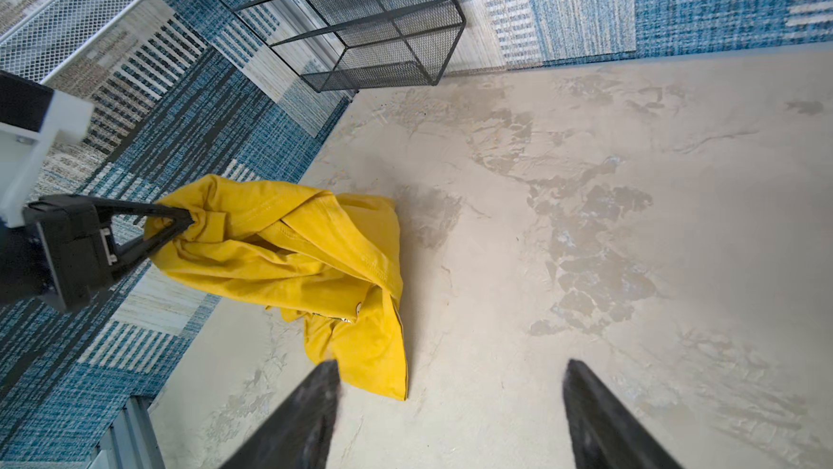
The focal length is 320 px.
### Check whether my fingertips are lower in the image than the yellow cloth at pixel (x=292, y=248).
Yes.

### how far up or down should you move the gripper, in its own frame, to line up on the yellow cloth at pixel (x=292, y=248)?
10.3 centimetres down.

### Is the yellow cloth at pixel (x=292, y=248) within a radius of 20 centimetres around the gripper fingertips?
No.

